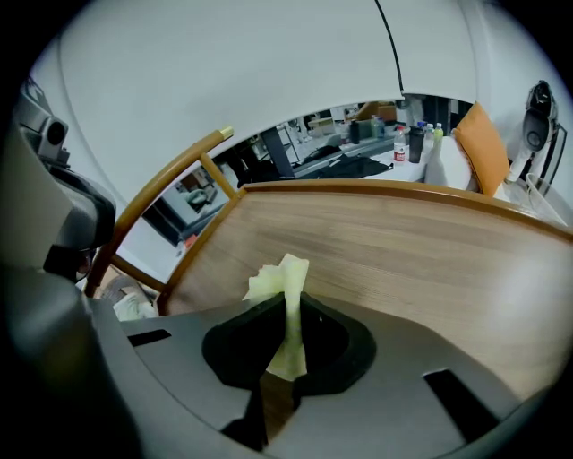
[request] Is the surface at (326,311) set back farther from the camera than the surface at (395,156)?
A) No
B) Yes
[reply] A
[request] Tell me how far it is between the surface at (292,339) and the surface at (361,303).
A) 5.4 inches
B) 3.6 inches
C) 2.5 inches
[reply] C
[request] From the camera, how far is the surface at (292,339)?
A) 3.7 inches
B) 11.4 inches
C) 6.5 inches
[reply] A
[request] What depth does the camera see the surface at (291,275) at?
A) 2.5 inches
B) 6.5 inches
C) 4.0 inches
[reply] C
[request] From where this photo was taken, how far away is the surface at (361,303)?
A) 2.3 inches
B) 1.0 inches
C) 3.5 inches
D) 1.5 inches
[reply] C
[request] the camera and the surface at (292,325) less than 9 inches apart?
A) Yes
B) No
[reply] A
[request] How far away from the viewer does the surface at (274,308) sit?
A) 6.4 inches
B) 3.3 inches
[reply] B
